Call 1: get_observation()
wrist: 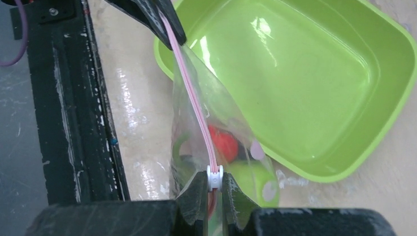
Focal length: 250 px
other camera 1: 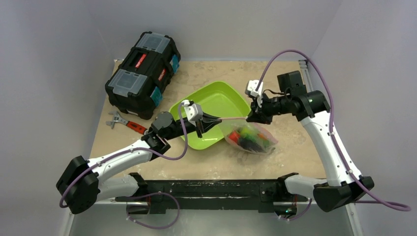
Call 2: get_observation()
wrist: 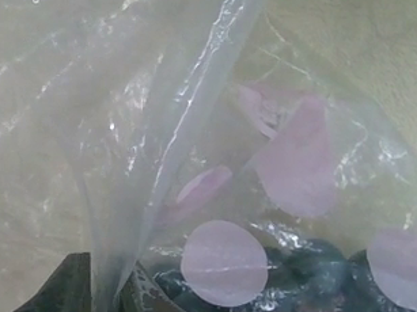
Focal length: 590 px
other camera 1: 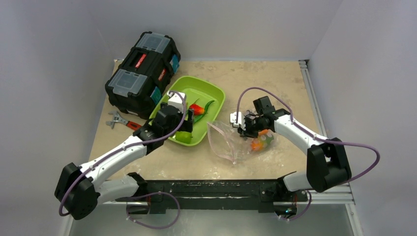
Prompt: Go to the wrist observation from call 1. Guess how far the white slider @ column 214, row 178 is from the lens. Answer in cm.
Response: 13.0

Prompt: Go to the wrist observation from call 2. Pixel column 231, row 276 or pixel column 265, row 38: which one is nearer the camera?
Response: pixel column 231, row 276

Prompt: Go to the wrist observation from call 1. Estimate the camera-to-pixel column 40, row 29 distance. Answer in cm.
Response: 46.3

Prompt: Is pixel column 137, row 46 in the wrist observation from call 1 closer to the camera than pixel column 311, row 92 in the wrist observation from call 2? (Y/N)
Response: N

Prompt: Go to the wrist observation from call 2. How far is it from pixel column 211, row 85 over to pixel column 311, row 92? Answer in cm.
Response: 3.8

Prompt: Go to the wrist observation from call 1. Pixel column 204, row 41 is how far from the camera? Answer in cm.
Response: 44.6

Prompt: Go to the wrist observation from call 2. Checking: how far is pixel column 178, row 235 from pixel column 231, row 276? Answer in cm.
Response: 3.2

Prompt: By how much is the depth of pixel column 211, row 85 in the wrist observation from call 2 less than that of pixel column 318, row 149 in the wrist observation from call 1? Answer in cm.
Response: 19.6

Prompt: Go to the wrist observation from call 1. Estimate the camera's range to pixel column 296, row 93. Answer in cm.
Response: 42.2

